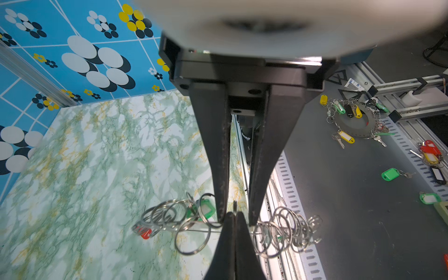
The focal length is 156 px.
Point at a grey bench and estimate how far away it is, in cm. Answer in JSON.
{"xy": [339, 206], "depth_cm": 39.0}
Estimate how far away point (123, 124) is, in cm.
58.2
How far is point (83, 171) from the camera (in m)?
0.490
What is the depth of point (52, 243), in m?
0.390
